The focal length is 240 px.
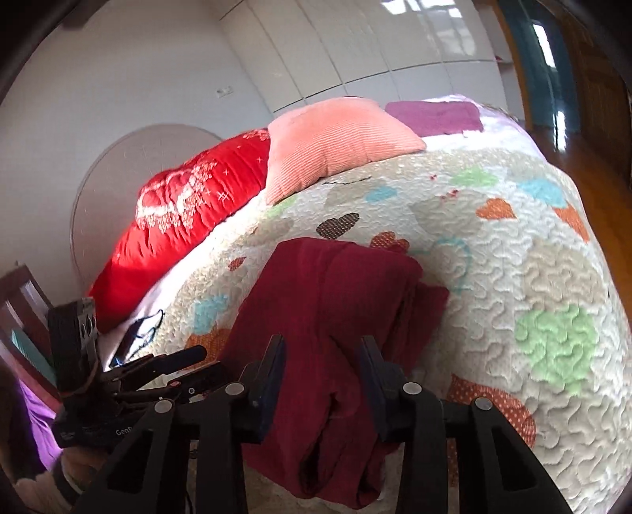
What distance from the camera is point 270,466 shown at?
5.84 inches

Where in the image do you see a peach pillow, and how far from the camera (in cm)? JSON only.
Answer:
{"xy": [336, 138], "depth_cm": 48.6}

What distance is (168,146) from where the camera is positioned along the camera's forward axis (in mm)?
1285

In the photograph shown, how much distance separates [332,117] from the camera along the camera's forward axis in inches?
19.51

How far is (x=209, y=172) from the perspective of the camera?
64.1 centimetres

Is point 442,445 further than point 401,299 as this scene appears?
No

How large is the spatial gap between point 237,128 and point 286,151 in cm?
171.7

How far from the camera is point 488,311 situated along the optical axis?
0.624 ft

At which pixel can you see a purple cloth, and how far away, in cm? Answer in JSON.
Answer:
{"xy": [435, 116], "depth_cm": 56.5}

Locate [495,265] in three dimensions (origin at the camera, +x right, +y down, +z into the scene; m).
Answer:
(0.197, -0.017, 0.217)

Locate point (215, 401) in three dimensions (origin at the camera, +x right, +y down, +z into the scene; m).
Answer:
(-0.034, 0.040, 0.069)

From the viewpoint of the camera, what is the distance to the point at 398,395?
0.243ft

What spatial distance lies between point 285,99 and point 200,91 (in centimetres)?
82.4

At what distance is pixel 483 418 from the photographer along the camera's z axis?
0.057 metres

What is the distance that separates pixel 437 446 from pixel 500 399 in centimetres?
14.7

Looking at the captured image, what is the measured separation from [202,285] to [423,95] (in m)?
1.955

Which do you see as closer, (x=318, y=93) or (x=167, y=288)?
(x=167, y=288)

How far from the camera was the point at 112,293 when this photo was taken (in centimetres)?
51.8

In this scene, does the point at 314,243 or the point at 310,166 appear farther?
the point at 310,166
